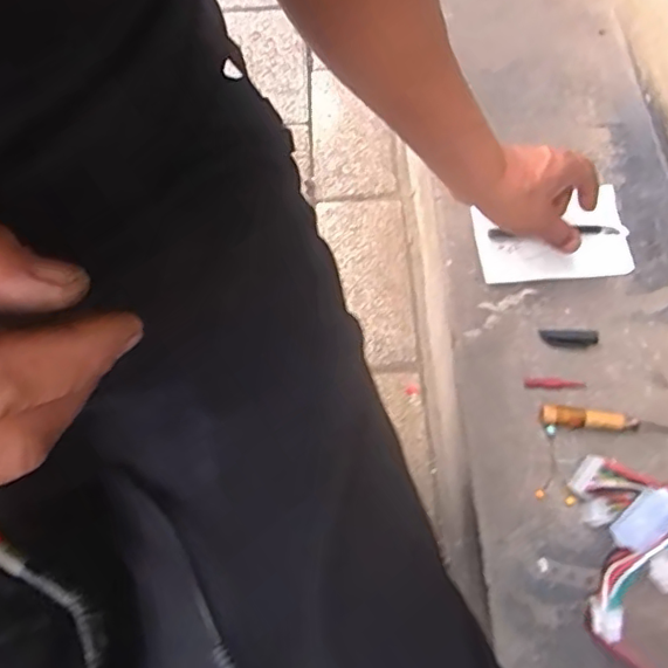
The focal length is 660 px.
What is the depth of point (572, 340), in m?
0.607
